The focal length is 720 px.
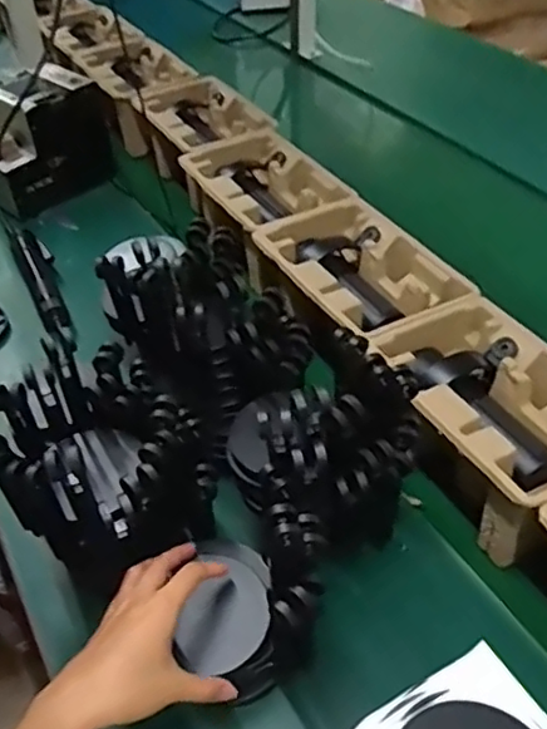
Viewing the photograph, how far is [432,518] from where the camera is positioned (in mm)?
669

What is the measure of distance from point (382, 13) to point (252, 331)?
1307 millimetres

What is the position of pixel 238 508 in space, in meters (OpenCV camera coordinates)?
(-0.032, 0.135, 0.663)

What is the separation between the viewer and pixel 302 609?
1.505 feet

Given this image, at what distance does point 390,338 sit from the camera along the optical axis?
68.7 cm

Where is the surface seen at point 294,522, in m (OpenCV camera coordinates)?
(0.014, 0.104, 0.466)

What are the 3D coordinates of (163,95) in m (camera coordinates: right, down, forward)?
(-0.171, -0.410, 1.157)

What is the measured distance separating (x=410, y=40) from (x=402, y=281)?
107.3 centimetres

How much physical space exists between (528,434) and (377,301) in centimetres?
23.7

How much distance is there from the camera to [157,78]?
123.0 cm

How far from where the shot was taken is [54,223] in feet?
3.53

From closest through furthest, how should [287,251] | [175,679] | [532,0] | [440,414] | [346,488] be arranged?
1. [175,679]
2. [346,488]
3. [440,414]
4. [287,251]
5. [532,0]

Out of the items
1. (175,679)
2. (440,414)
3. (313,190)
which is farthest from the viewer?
(313,190)

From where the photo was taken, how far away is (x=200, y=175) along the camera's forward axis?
94.7cm

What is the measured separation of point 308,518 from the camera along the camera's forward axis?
0.48 m

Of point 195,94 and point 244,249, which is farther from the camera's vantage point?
point 195,94

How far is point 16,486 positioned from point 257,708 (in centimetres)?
24.8

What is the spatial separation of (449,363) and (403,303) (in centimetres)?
13.7

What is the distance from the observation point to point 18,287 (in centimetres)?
100.3

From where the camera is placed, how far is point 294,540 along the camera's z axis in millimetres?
462

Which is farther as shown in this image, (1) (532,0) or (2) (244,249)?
(1) (532,0)

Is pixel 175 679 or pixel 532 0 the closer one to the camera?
pixel 175 679

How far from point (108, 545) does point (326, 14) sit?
57.00 inches
